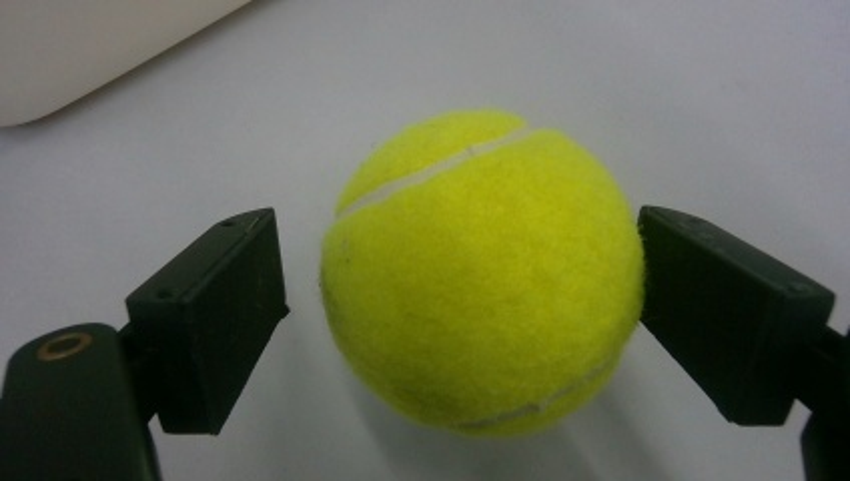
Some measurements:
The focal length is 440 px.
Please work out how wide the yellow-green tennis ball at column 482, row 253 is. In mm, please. about 58 mm
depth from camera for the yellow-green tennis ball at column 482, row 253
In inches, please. about 2.8 in
